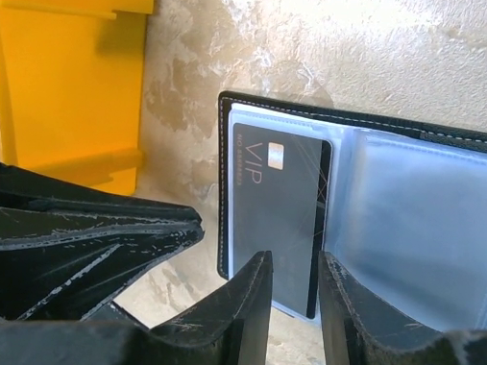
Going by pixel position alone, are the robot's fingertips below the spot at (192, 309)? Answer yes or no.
No.

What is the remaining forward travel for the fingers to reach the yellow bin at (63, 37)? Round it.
3 inches more.

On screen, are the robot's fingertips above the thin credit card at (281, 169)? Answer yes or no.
No.

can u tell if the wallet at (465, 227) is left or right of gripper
The answer is right.

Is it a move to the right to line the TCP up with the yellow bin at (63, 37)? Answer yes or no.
No.

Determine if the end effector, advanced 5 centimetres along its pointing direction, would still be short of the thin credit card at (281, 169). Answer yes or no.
No.

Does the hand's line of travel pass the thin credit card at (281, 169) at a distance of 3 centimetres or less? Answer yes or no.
Yes.

